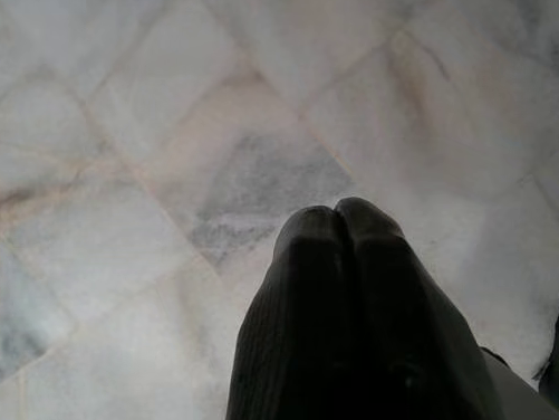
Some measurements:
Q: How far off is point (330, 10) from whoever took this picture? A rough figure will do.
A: 65 centimeters
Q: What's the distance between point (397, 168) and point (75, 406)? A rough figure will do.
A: 61 centimeters
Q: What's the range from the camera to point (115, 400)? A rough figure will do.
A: 71 centimeters
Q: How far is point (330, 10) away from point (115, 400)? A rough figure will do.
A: 67 centimeters
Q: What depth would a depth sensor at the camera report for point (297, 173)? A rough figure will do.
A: 66 centimeters
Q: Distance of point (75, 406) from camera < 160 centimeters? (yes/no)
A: yes
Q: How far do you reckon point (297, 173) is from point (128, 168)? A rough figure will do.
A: 26 centimeters
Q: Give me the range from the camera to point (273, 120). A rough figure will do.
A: 66 centimeters
